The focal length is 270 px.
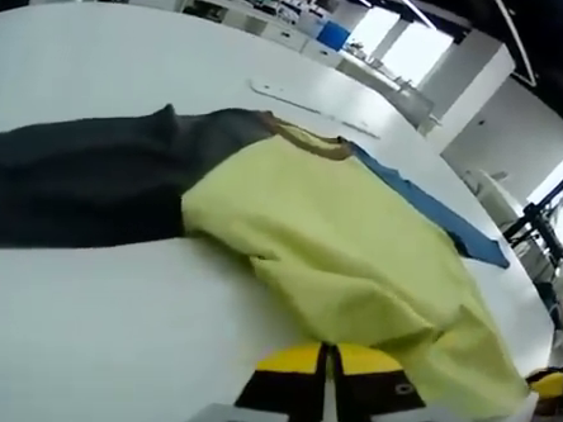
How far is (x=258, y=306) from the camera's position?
148mm

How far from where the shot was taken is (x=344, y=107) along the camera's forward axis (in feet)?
1.829

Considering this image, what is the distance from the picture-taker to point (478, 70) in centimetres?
299.6

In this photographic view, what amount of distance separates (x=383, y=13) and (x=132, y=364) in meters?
8.110

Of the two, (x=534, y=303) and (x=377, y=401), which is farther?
(x=534, y=303)

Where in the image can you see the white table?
(75, 328)

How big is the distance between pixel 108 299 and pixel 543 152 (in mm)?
5452

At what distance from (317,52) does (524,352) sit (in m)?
2.537

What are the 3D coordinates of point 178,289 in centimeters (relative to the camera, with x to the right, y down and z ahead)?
(-5.8, 4.1, 13.4)

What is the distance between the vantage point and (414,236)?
28.3cm

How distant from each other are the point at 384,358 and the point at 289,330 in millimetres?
69

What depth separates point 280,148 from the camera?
0.918ft

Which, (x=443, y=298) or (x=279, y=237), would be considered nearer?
(x=279, y=237)

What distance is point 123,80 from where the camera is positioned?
0.254 m

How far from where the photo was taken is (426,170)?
1.799 feet

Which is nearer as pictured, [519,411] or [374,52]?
[519,411]

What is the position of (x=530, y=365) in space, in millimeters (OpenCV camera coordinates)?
(368, 233, 216)

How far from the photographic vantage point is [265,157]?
25.3 centimetres
